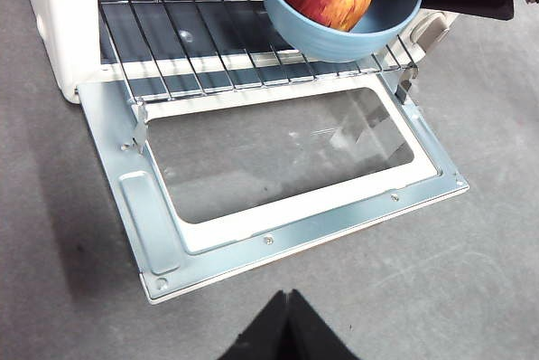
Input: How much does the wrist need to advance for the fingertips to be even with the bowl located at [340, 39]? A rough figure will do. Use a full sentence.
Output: The axial distance from the jaws to the bowl located at [340, 39] is 8 inches.
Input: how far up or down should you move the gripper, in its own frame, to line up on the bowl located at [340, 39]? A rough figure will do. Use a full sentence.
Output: The gripper's vertical error to the bowl located at [340, 39], expressed in its own frame, is 3 inches up.
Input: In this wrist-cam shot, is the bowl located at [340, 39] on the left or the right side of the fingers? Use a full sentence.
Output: To line up with the bowl located at [340, 39], the gripper must shift right.
